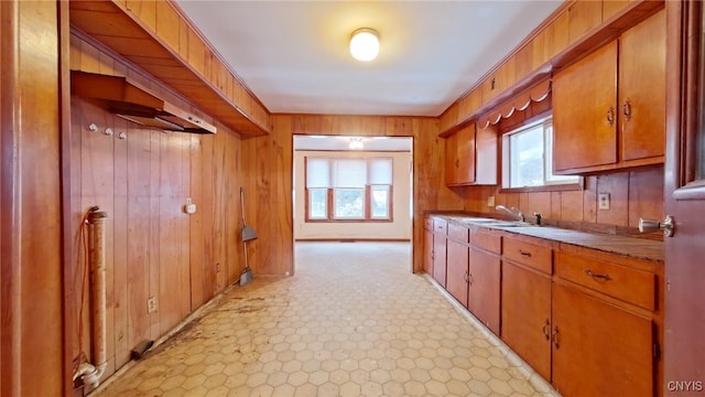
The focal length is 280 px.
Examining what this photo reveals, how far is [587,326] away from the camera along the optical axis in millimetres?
1430

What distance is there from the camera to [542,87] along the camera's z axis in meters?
2.09

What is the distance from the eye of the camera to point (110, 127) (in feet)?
5.64

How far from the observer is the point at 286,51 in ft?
7.29

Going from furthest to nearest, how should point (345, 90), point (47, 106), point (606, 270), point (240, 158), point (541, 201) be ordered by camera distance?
1. point (240, 158)
2. point (345, 90)
3. point (541, 201)
4. point (606, 270)
5. point (47, 106)

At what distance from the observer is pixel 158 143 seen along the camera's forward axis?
2.17 meters

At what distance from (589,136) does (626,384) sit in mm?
1305

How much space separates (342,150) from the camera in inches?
267

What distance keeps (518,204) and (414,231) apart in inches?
58.7

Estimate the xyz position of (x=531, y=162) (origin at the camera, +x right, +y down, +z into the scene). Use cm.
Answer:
(180, -36, 281)

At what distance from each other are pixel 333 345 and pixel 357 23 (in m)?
2.32

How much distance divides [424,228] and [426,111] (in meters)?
1.63

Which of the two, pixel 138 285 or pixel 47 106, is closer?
pixel 47 106

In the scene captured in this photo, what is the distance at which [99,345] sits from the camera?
1573 millimetres

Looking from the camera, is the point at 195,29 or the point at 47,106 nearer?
the point at 47,106

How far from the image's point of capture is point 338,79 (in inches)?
109

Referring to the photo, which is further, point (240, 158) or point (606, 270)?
point (240, 158)

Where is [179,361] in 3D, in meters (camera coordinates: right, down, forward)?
(-1.20, 1.12, 1.93)

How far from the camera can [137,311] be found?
77.2 inches

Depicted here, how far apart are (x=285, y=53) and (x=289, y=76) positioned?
44cm

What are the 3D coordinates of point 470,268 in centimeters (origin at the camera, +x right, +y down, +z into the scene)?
(112, 66, 265)

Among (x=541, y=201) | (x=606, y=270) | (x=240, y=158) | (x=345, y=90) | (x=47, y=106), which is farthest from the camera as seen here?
(x=240, y=158)

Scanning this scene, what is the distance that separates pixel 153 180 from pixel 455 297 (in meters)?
2.99
